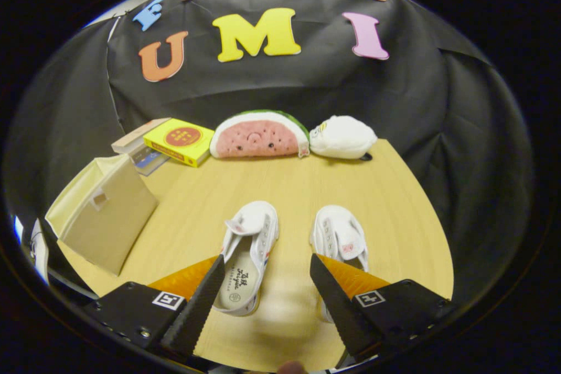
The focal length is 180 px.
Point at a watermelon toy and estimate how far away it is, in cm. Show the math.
Pixel: (258, 135)
Edge pixels: (213, 135), (307, 133)
Size in the image = √((307 - 213)² + (135 - 133)²) = 94 px
Physical size ≈ 27.7 cm
Depth = focal length × physical size / size in the image = 180 × 27.7 / 94 = 53.0 cm
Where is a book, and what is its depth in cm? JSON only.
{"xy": [178, 140], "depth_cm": 53.9}
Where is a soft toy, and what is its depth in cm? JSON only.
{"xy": [343, 137], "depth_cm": 44.4}
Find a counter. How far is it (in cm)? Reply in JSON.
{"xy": [272, 186], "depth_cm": 43.3}
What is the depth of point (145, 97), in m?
0.688
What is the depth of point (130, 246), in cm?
27.1
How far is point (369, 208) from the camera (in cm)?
33.0
